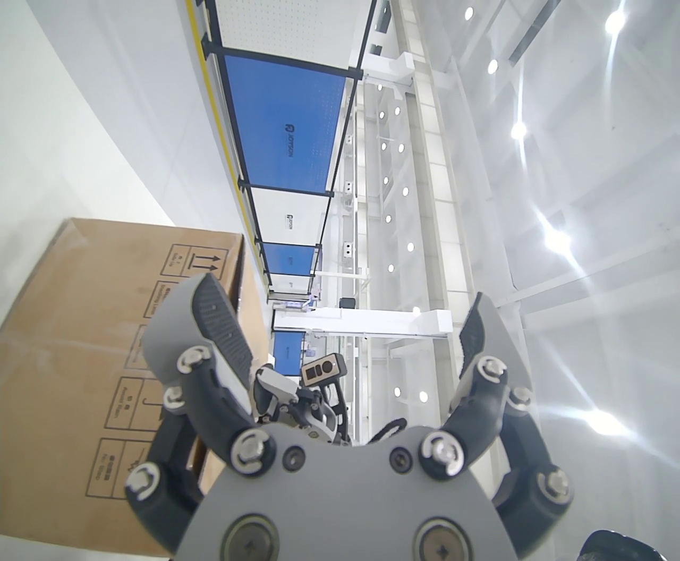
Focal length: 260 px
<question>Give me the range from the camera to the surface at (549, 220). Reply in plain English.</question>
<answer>The depth of the surface at (549, 220) is 382.2 cm.</answer>
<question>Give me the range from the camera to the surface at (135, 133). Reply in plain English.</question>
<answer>The depth of the surface at (135, 133) is 116.2 cm.</answer>
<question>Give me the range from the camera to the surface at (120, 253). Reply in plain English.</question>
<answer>The depth of the surface at (120, 253) is 19.0 cm.</answer>
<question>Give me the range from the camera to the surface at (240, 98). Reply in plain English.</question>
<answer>The depth of the surface at (240, 98) is 207.4 cm.</answer>
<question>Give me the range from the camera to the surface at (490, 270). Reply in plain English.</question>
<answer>The depth of the surface at (490, 270) is 480.4 cm.</answer>
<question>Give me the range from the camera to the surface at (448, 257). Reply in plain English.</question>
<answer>The depth of the surface at (448, 257) is 521.7 cm.</answer>
